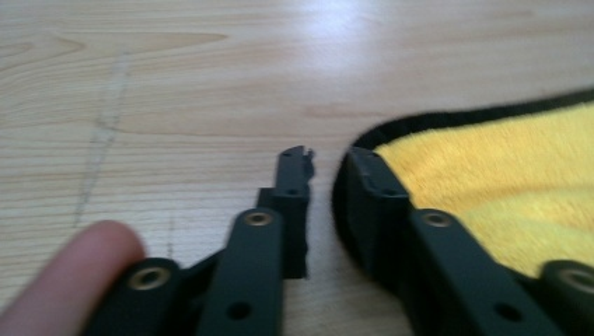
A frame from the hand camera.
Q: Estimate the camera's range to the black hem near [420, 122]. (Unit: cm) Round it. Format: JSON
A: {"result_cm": 14}
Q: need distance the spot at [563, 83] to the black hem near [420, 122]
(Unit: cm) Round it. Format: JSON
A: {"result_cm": 9}
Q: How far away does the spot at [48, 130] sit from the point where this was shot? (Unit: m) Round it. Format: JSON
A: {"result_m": 0.13}
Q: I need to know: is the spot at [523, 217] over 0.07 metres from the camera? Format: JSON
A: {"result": true}
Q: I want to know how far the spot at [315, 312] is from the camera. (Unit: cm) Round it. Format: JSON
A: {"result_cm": 10}
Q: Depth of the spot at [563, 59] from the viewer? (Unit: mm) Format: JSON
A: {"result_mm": 164}
